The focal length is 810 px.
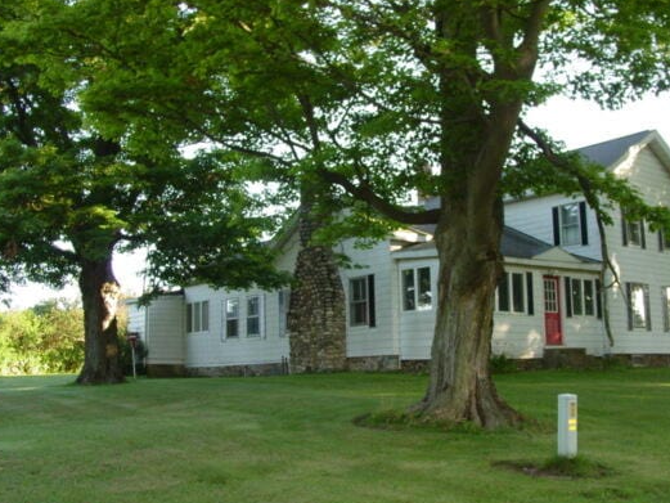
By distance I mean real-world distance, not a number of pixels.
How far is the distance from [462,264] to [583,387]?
6.73m

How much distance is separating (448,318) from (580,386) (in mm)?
6690

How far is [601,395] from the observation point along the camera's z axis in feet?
47.9

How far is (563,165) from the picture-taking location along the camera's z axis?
1136 cm

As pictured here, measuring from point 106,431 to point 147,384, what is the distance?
994cm

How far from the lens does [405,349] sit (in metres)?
23.0

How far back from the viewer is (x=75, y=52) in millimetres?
11038

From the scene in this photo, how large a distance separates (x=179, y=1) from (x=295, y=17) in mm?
1485

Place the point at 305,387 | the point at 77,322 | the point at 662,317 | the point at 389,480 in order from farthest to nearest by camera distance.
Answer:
the point at 77,322
the point at 662,317
the point at 305,387
the point at 389,480

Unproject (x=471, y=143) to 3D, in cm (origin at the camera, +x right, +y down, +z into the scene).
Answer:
(192, -152, 1138)

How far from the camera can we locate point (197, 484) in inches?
294

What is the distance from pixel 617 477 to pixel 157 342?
85.8 ft

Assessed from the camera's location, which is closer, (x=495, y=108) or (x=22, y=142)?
(x=495, y=108)

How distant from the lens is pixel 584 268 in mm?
24453

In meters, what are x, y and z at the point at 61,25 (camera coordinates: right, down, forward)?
(-3.50, -2.89, 10.38)

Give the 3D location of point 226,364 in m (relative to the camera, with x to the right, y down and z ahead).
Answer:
(-3.92, 4.11, 29.67)

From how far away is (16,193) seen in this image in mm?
17865

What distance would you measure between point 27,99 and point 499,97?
1458cm

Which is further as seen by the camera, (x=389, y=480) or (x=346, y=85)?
(x=346, y=85)

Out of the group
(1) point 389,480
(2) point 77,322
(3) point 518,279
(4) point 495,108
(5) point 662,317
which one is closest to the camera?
(1) point 389,480

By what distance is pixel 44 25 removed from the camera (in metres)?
10.3

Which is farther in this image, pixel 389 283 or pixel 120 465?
pixel 389 283

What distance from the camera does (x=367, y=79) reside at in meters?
10.7
